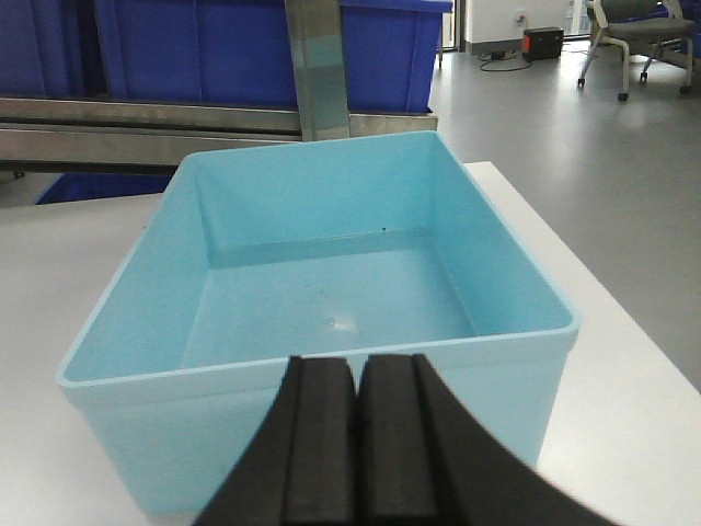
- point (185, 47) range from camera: 69.3 cm.
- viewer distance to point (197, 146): 68.5 cm.
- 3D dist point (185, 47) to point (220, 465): 57.5 cm.
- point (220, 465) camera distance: 27.2 cm.
